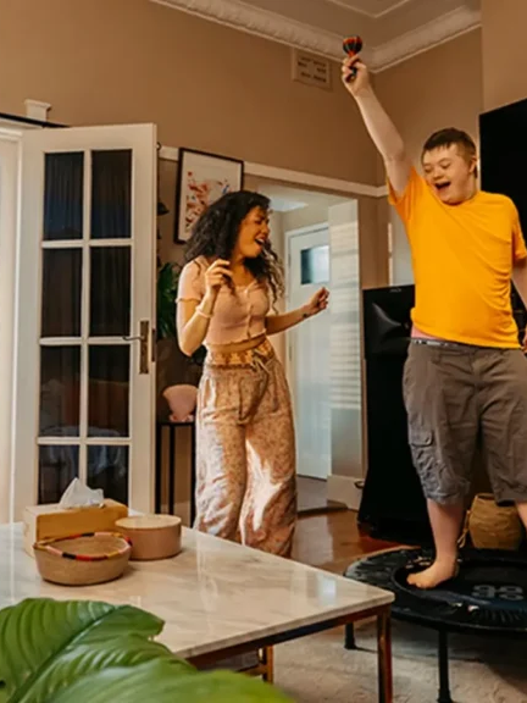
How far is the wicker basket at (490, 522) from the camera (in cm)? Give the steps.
Opposite edges: (464, 529), (523, 529)
True size ≈ 26.0 cm
Size in the image = 523 − 464 = 59 px
Focal length ≈ 710 px
Distance = focal length × true size / size in the image = 710 × 26.0 / 59 = 312.9 cm
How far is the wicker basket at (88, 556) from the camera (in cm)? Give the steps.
Opposite edges: (36, 565), (131, 553)
True size ≈ 18.0 cm
Size in the image = √((131 − 36)² + (565 − 553)²) = 96 px
Distance = focal length × true size / size in the image = 710 × 18.0 / 96 = 133.1 cm
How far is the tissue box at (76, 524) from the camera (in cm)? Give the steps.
Opposite edges: (25, 531), (127, 506)
True size ≈ 22.9 cm
Size in the image = √((127 − 25)² + (531 − 506)²) = 105 px
Distance = focal length × true size / size in the image = 710 × 22.9 / 105 = 154.8 cm
